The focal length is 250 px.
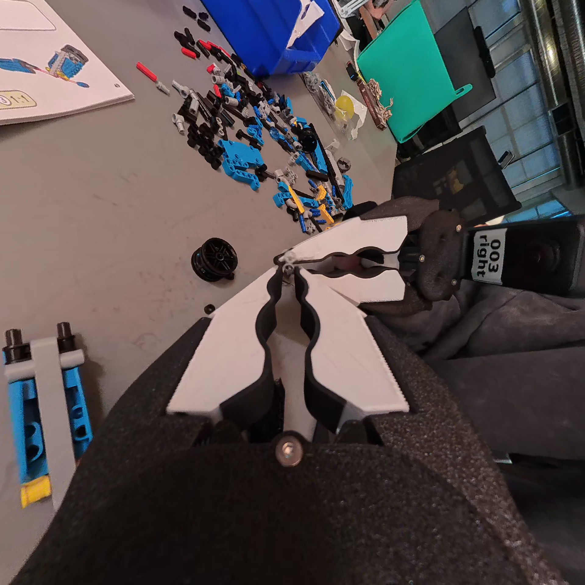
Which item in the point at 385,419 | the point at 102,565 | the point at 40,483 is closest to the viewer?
the point at 102,565

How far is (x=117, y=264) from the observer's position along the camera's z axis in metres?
0.157

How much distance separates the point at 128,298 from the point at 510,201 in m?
1.499

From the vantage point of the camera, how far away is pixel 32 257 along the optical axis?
0.423 feet

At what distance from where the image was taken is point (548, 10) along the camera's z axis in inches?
148.99

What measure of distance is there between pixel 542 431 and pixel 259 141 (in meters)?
0.434

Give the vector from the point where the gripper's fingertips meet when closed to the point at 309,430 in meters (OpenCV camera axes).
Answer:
(0.016, 0.141, 0.074)

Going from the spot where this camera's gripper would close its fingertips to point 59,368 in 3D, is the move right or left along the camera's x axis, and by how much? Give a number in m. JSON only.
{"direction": "left", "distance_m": 0.101}

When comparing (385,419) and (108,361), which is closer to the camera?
(385,419)

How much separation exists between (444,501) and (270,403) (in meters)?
0.047

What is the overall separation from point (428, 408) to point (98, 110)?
26.7cm

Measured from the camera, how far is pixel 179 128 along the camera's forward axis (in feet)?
0.736

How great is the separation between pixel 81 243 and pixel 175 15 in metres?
0.310

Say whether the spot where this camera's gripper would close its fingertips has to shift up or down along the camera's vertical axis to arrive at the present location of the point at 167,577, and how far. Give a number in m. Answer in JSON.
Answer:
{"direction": "down", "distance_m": 0.057}

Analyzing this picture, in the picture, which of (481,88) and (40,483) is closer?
(40,483)

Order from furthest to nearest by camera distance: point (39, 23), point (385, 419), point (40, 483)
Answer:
point (39, 23), point (40, 483), point (385, 419)

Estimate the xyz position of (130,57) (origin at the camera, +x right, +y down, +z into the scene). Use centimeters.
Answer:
(-14.1, -20.5, 21.4)

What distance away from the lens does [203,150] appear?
234mm

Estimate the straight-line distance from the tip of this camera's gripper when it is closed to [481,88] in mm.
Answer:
6578

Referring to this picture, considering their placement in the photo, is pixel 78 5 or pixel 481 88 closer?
pixel 78 5

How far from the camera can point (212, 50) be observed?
0.984 feet

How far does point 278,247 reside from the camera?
10.98 inches

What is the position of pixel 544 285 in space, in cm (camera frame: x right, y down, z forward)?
(14.7, -0.4, 14.2)

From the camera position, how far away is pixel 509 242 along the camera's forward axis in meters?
0.164

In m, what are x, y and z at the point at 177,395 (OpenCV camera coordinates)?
(-0.031, 0.028, 0.066)

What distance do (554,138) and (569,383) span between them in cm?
737.8

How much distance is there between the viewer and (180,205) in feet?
0.668
